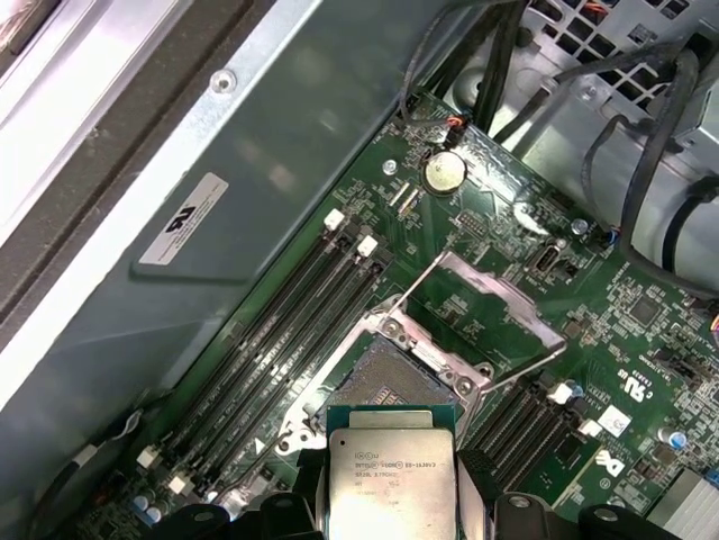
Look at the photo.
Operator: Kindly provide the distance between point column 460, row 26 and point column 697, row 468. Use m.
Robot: 0.25 m
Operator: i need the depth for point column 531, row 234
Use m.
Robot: 0.23 m
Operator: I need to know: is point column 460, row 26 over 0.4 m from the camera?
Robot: No
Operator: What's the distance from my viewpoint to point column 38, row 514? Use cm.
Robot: 18 cm
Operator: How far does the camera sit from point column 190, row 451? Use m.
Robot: 0.23 m
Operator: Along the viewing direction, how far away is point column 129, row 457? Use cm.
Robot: 23 cm
